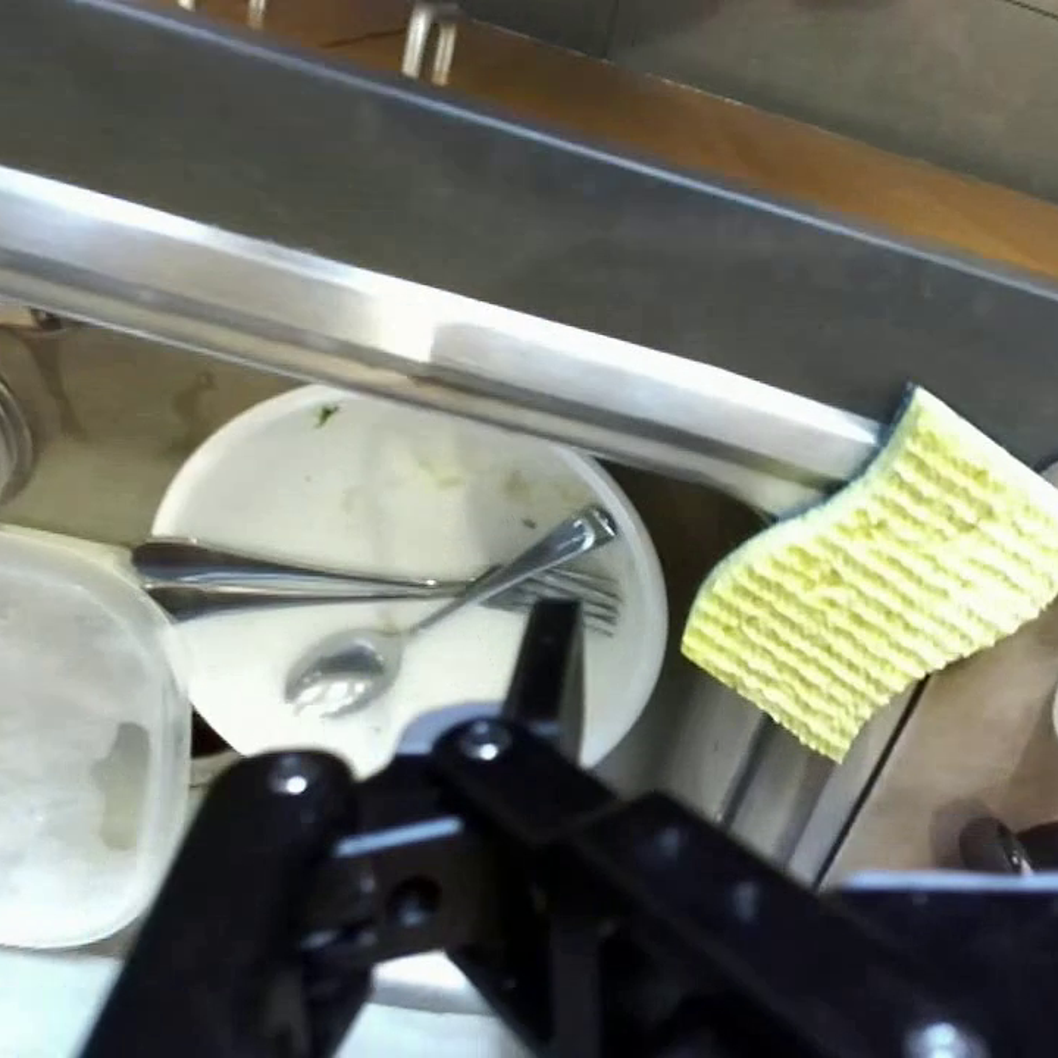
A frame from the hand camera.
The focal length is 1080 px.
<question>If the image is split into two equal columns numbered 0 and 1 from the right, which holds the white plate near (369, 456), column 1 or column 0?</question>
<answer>column 1</answer>
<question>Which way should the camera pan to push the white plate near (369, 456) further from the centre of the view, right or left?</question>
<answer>right</answer>
